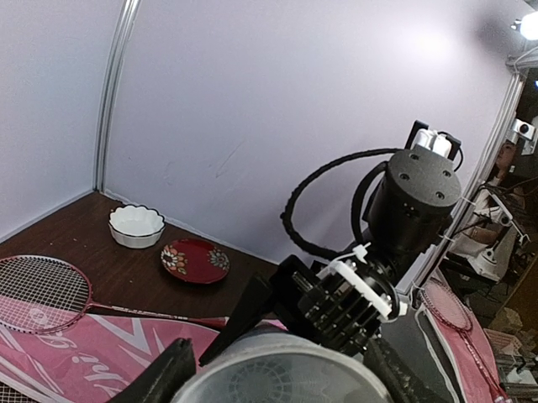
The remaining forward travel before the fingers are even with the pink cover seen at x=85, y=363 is 11.6cm.
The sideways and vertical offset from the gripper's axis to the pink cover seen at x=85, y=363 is 27.3cm left and 23.3cm down.
